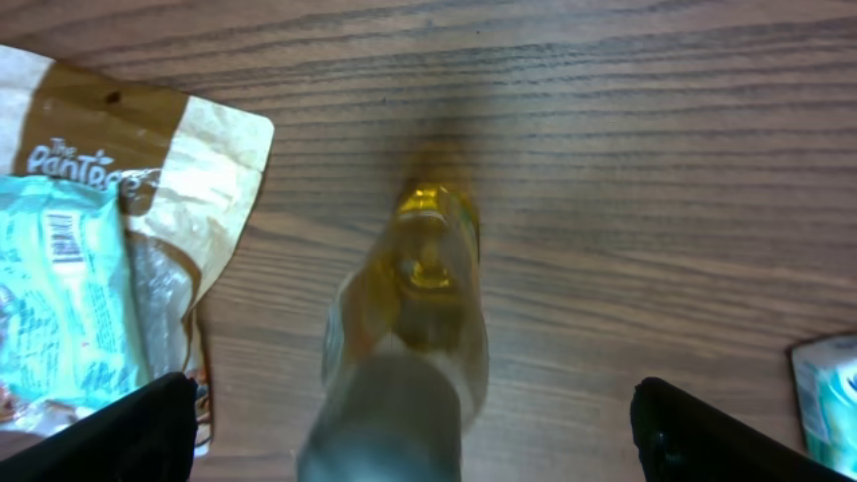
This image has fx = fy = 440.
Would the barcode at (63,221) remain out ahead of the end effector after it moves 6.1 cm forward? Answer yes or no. yes
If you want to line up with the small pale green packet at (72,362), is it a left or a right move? Left.
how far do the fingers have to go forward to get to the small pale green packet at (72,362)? 10.2 cm in the pointing direction.
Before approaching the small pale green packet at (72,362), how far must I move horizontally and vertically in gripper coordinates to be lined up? You'd move 18.2 cm to the left and 7.9 cm down.
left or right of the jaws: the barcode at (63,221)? Left!
